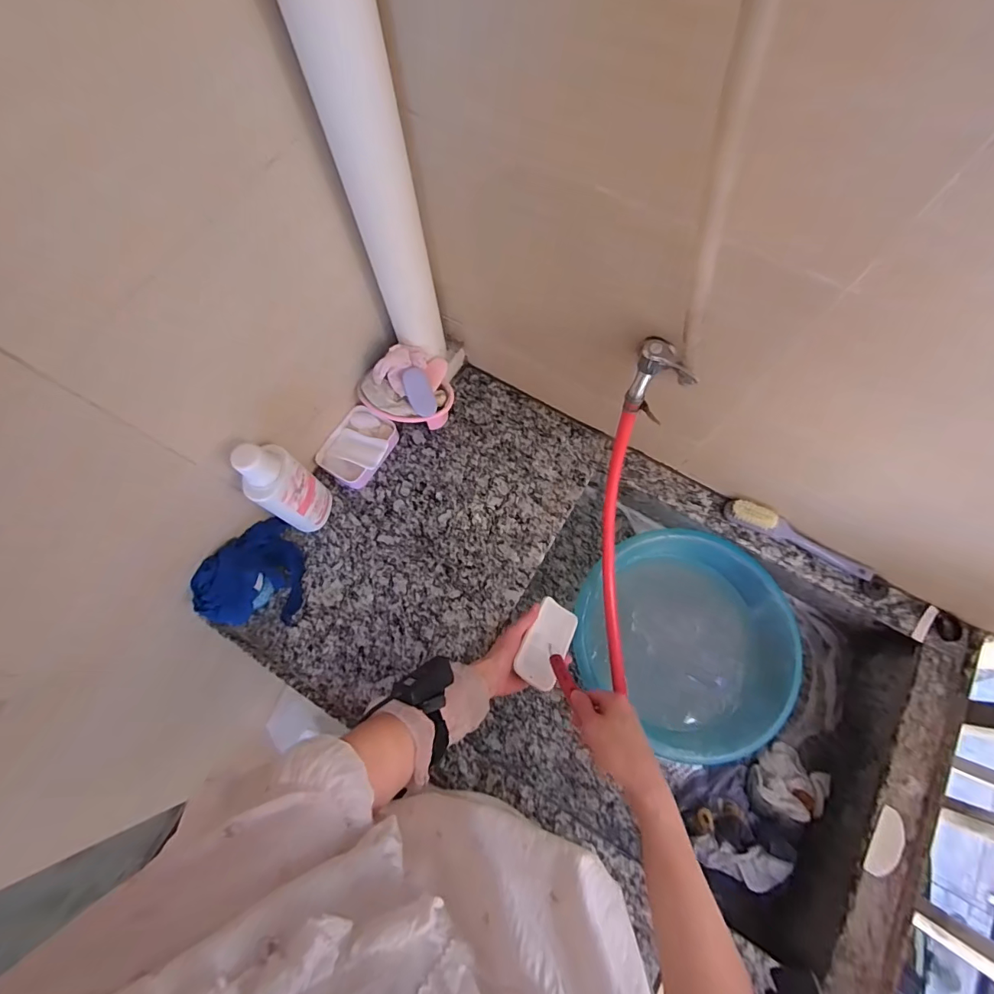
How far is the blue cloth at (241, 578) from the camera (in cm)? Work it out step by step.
Opposite edges: (192, 575), (304, 574)
Physical size across the line of sight: about 16.6 cm
Size in pixels = sqrt((304 - 192)^2 + (575 - 574)^2) = 112 px
Focal length: about 450 px
Distance from the camera = focal length * physical size / size in pixels = 450 * 16.6 / 112 = 66.7 cm
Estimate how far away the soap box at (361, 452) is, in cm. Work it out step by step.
Opposite edges: (388, 421), (341, 484)
Physical size across the line of sight: about 13.4 cm
Size in pixels = sqrt((388 - 341)^2 + (484 - 421)^2) = 79 px
Distance from the camera = focal length * physical size / size in pixels = 450 * 13.4 / 79 = 76.3 cm
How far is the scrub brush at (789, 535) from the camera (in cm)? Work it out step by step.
Opposite edges: (726, 502), (873, 572)
Physical size across the line of sight: about 25.5 cm
Size in pixels = sqrt((873 - 726)^2 + (572 - 502)^2) = 163 px
Distance from the camera = focal length * physical size / size in pixels = 450 * 25.5 / 163 = 70.4 cm
